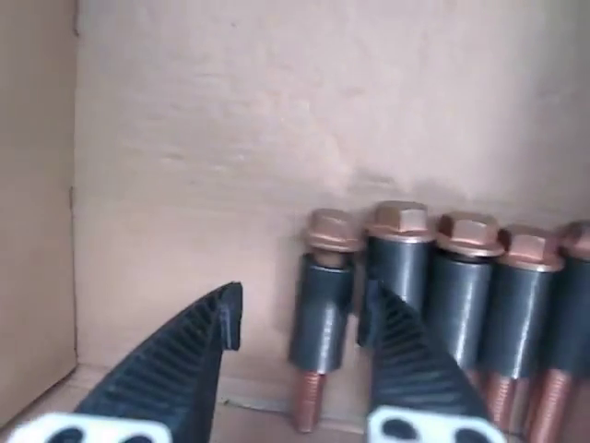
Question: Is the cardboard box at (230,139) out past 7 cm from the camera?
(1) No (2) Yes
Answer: 2

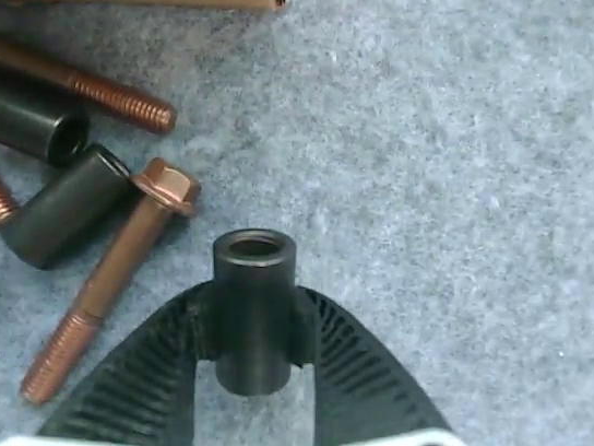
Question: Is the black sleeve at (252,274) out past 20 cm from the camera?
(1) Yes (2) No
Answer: 2

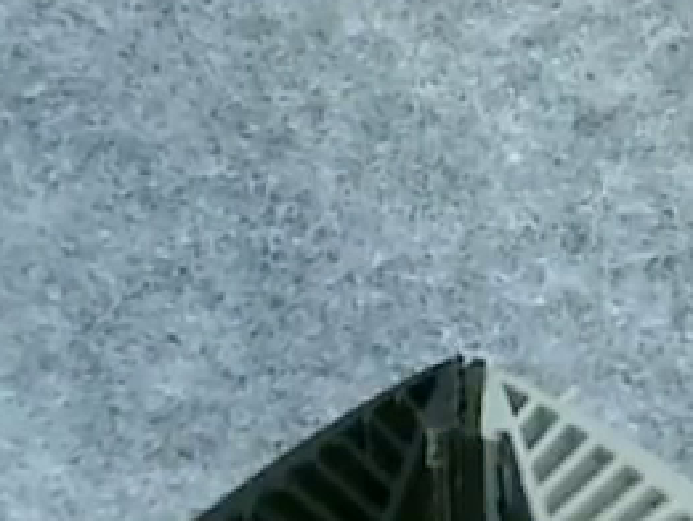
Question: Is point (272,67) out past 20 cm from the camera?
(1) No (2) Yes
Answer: 1

